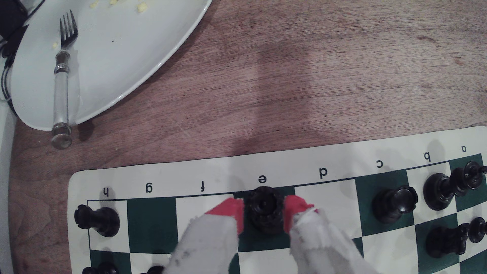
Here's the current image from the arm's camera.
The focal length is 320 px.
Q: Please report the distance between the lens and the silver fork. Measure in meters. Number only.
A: 0.177
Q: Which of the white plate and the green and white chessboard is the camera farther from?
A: white plate
